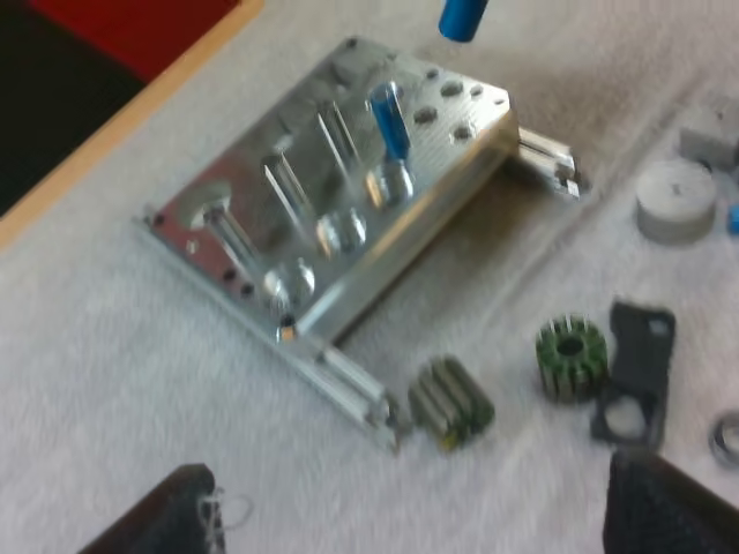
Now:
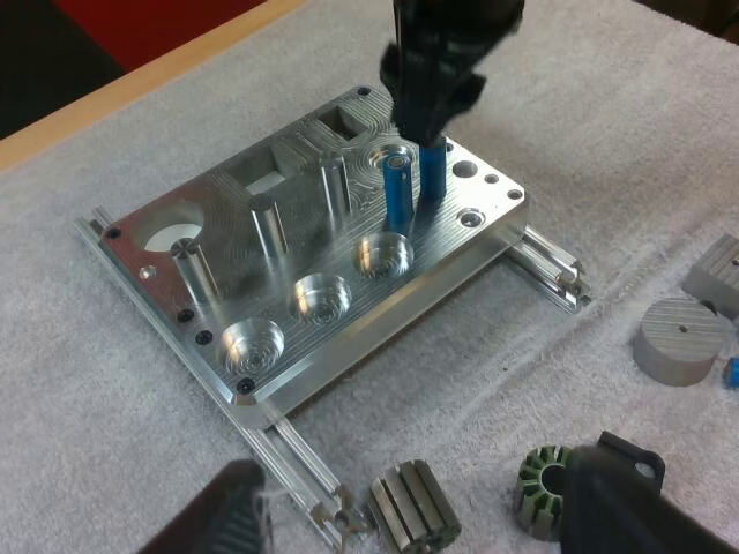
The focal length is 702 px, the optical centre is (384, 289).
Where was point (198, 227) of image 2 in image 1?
[228, 198]
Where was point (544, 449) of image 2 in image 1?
[555, 320]
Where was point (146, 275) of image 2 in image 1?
[192, 249]
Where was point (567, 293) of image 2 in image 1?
[568, 181]
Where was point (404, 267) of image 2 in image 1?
[411, 191]
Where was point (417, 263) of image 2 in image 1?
[420, 184]
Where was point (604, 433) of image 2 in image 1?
[615, 300]
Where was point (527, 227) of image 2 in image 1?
[520, 131]
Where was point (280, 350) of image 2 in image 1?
[312, 285]
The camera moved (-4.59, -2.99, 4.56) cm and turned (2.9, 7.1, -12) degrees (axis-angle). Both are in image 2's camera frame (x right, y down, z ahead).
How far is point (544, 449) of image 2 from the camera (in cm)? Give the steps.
Match in image 1: (555, 320)
Lens distortion: small
With the camera's turn undone = (555, 320) rotated by (-2.9, -7.1, 12) degrees = (453, 380)
Disparity in x = 453 - 544 = -91 px
Pixels from centre = 453 - 384 = 69 px
Depth = (focal length * move right - pixels from centre * move ahead) / disparity = (702 * (-4.59) - 69 * 4.56) / (-91) = (-3222.18 - 314.64) / (-91) = -3536.82 / (-91) = 38.9 cm
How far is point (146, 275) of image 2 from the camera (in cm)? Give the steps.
Match in image 1: (192, 249)
Lens distortion: small
With the camera's turn undone = (192, 249) rotated by (-2.9, -7.1, 12) degrees = (106, 234)
Disparity in y = 234 - 275 = -41 px
Pixels from centre = 234 - 289 = -55 px
Depth = (focal length * move down - pixels from centre * move ahead) / disparity = (702 * (-2.99) - (-55) * 4.56) / (-41) = (-2098.98 - (-250.8)) / (-41) = -1848.18 / (-41) = 45.1 cm
